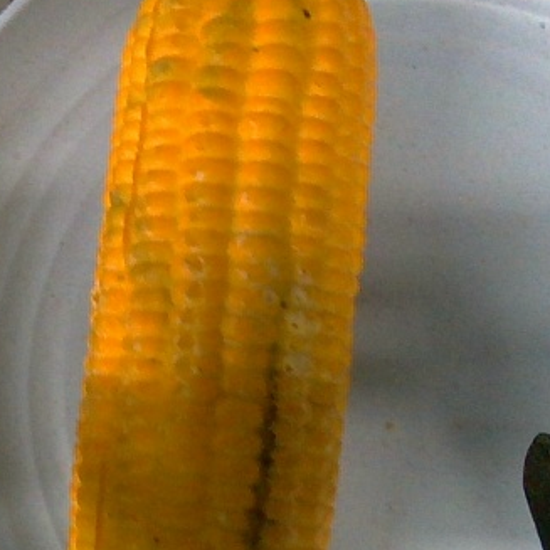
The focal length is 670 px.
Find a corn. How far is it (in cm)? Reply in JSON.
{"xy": [232, 330], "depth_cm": 10.1}
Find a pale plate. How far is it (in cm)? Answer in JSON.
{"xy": [495, 232], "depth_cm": 14.5}
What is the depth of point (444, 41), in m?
0.15
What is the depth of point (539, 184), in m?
0.15
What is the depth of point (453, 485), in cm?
13.8
